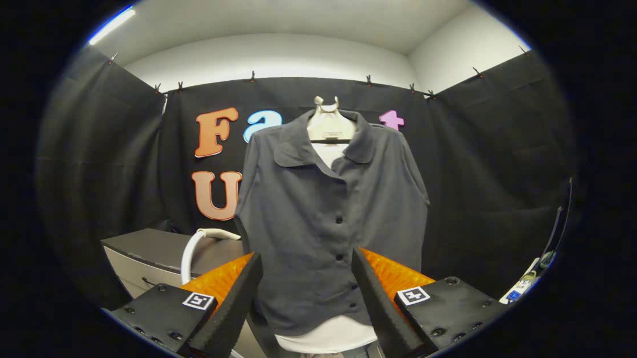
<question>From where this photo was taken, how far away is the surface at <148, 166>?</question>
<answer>The surface at <148, 166> sits about 77.8 cm away.</answer>
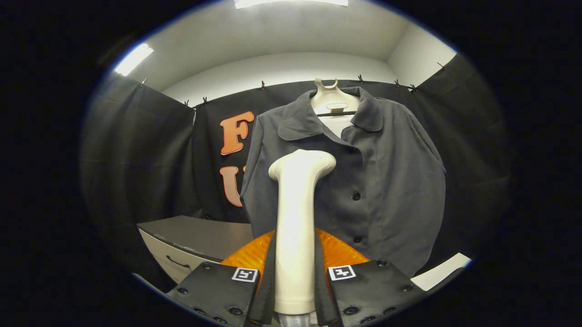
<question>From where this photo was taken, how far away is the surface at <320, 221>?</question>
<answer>The surface at <320, 221> sits about 24.5 cm away.</answer>
